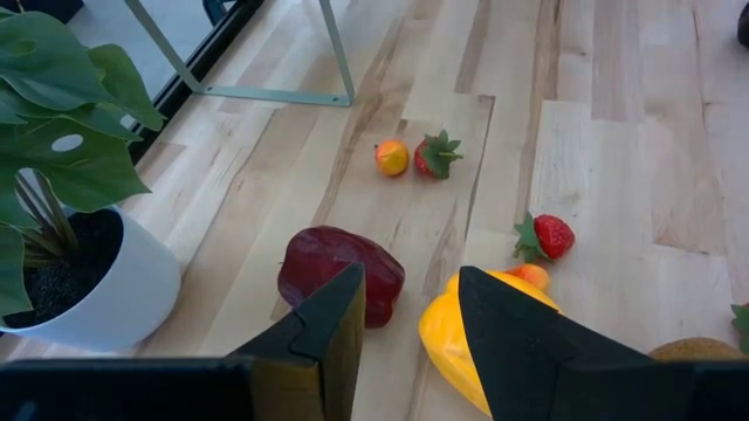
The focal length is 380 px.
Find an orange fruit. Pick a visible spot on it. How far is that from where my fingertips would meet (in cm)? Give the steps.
Where the fingertips would meet: at (413, 280), depth ≈ 11.0 cm
Orange fruit: at (391, 151), depth ≈ 32.6 cm
Ahead = object depth − fingertip depth = 32.6 − 11.0 = 21.6 cm
Right of the fingertips ≈ 0.1 cm
Down from the fingertips ≈ -7.3 cm
Total distance = √(ahead² + right² + down²) = √(21.6² + 0.1² + (-7.3)²) = 22.8 cm
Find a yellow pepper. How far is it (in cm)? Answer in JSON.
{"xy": [440, 323], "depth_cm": 20.9}
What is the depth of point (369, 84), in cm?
41.7
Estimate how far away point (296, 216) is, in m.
0.34
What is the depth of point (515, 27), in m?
0.43
